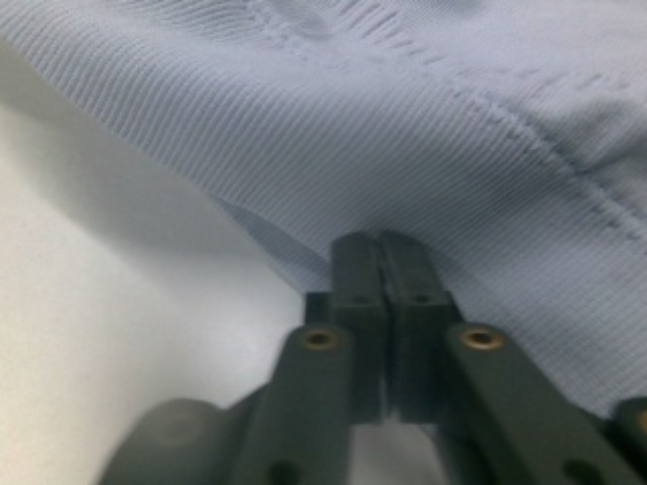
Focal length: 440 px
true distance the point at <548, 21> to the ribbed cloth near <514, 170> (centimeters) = 6.8
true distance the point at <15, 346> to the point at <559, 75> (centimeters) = 14.8
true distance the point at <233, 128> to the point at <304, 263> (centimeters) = 3.5
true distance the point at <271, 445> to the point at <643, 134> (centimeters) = 8.7
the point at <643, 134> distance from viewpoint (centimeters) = 8.3
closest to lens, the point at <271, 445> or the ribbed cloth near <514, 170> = point at <271, 445>
